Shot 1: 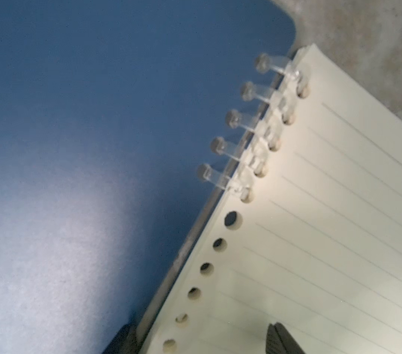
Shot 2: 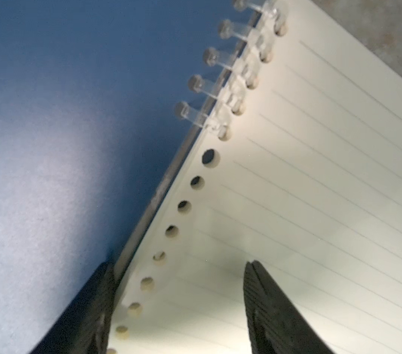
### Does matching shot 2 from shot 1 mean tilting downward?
Yes.

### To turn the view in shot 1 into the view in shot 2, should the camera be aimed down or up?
Down.

